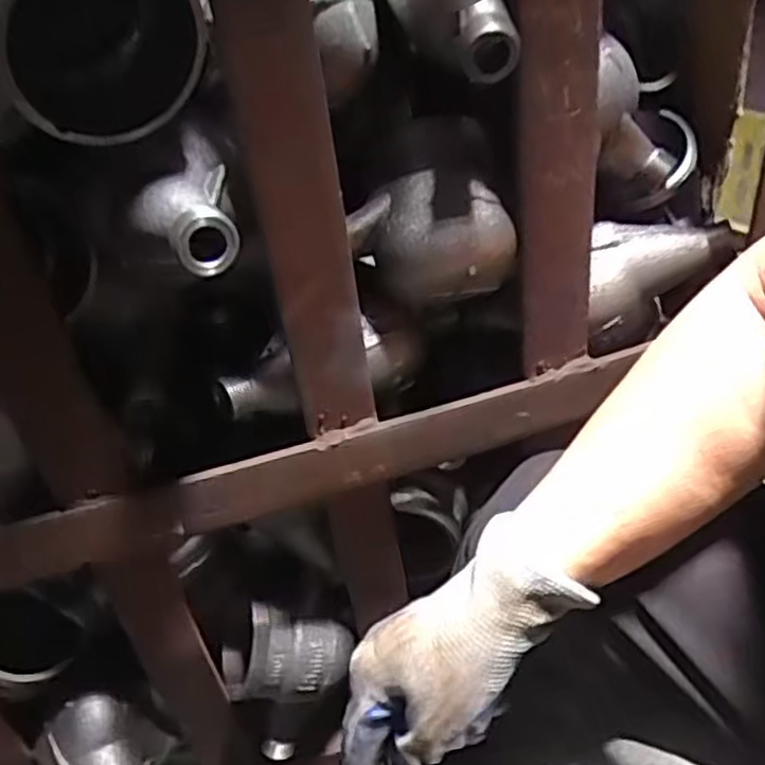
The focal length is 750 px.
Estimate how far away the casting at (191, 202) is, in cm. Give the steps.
Endpoints: (204, 137), (136, 231)
True size ≈ 4.8 cm
Size in pixels = √((204 − 136)² + (231 − 137)²) = 116 px
Depth = focal length × true size / size in pixels = 750 × 4.8 / 116 = 31.0 cm
